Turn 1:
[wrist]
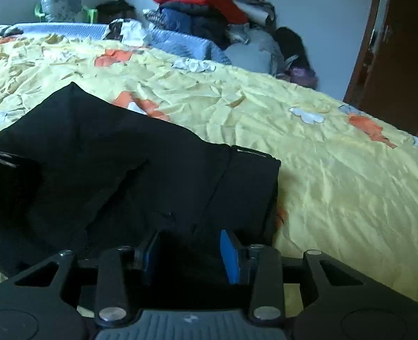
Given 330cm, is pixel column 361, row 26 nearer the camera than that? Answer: yep
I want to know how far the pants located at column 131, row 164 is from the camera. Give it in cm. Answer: 19.7
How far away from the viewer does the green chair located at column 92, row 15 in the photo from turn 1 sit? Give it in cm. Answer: 180.7
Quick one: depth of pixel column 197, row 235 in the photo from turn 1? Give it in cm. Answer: 14.4
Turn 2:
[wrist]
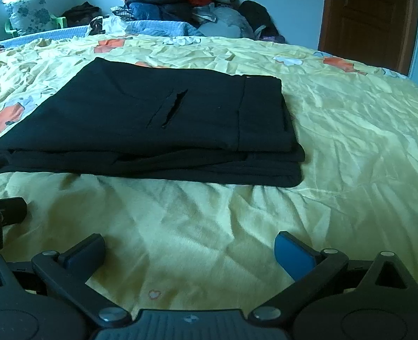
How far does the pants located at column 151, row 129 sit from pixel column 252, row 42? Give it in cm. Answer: 53.1
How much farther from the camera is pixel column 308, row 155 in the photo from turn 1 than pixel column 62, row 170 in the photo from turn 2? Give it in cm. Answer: 11.6
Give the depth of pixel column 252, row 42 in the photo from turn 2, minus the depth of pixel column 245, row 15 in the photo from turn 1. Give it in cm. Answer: -109.9
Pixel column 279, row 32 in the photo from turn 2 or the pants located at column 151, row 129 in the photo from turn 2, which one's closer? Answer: pants located at column 151, row 129 in the photo from turn 2
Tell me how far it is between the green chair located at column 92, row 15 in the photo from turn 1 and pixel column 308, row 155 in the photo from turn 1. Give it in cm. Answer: 226.8
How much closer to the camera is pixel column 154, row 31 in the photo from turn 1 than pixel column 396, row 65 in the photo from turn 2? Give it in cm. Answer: 88.2
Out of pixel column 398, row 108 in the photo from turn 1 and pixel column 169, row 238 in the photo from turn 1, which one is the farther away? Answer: pixel column 398, row 108 in the photo from turn 1
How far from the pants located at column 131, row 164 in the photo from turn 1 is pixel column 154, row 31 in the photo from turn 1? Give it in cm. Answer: 90.3
